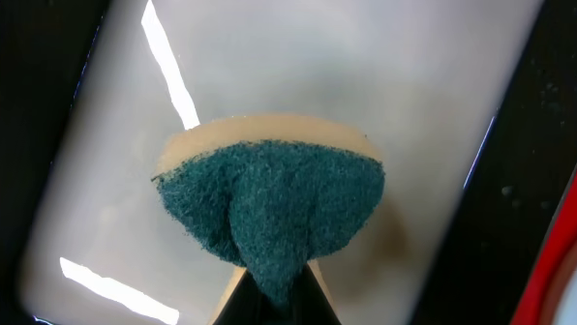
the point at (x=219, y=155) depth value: 7.4 centimetres
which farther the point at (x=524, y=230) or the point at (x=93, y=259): the point at (x=93, y=259)
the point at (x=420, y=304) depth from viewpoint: 13.6 centimetres
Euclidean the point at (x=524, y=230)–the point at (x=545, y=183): 1.7 centimetres
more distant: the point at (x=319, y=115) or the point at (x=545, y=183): the point at (x=319, y=115)
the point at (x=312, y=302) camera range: 6.8 centimetres
